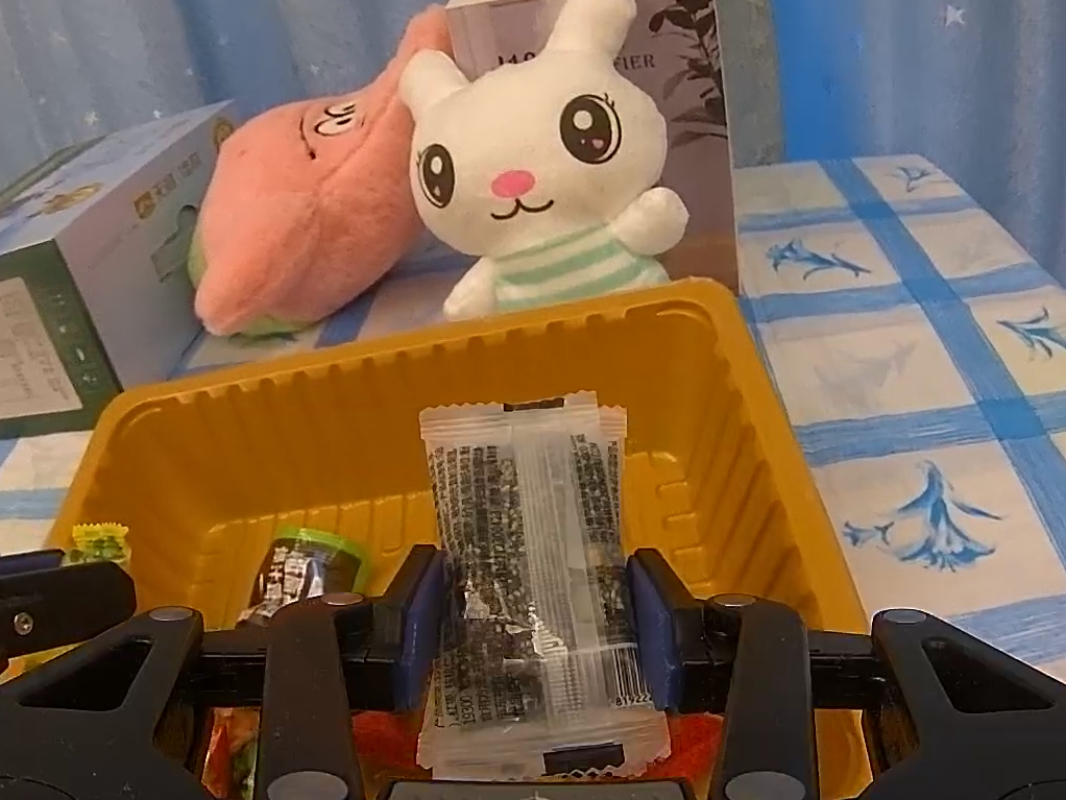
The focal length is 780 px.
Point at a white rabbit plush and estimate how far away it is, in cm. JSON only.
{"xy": [534, 164], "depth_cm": 31.9}
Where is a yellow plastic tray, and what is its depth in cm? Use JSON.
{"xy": [203, 465], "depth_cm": 32.4}
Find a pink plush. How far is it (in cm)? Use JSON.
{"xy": [308, 211], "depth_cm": 42.2}
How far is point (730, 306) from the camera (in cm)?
28.2
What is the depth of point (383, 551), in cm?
30.9
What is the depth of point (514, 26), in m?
0.360
